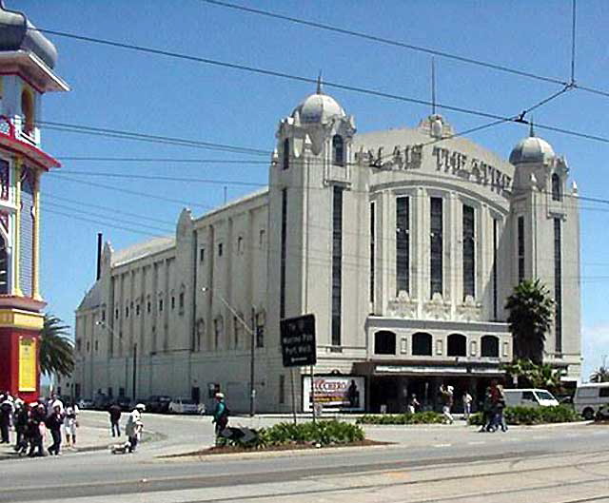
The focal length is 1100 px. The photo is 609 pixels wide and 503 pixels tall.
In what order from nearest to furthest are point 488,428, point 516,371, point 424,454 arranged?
point 424,454 → point 488,428 → point 516,371

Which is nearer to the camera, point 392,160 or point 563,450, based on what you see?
point 563,450

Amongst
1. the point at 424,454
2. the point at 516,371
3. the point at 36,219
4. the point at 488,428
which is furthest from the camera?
the point at 516,371

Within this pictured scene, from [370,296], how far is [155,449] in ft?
140

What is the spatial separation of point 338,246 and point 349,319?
196 inches

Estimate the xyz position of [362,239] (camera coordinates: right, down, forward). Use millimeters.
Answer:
(3982, -856, 76000)

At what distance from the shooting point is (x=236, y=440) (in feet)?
102

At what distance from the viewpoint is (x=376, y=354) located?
2995 inches

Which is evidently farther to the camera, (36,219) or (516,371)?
(516,371)

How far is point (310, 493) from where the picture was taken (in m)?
19.2

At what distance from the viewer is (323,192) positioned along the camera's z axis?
7462 centimetres

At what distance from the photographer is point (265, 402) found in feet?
249

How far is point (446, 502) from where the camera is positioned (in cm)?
1752

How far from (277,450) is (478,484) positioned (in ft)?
36.2

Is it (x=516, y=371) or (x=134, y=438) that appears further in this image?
(x=516, y=371)

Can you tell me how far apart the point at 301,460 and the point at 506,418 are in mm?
22517

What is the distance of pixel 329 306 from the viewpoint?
7419cm

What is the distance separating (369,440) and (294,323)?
15.9ft

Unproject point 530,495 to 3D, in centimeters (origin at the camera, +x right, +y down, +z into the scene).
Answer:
(383, 415, 1864)

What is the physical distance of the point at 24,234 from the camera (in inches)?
1927

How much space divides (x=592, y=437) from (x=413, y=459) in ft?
39.6

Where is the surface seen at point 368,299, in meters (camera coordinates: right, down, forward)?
(4.47, 3.31, 76.44)

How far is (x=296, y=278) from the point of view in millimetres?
73750
